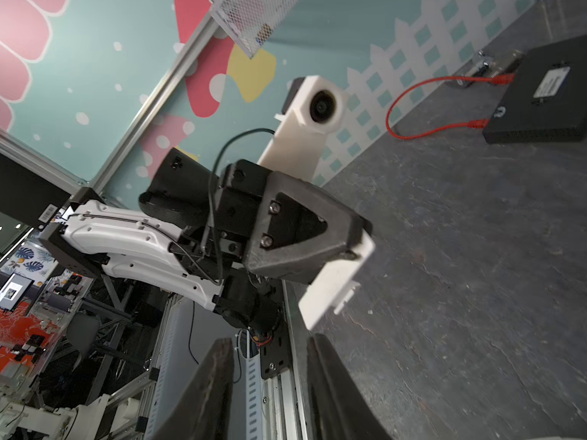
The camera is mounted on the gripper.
Compute the depth of the spot at x=535, y=261 in camera coordinates. Measure in centimeters.
Approx. 32 centimeters.
From the camera, how far is the small white cover at x=336, y=283? Measure in centimeters.
Approx. 13 centimeters.
Work out how far the spot at x=24, y=182 is from the camera's viewpoint. Measure in centimeters.
Approx. 63 centimeters.
The spot at x=462, y=388 vs the black box at x=563, y=88: is the first one nearer the camera? Return a boolean.
True
distance from camera to the spot at x=133, y=394? Measure in centimeters.
Approx. 76 centimeters.
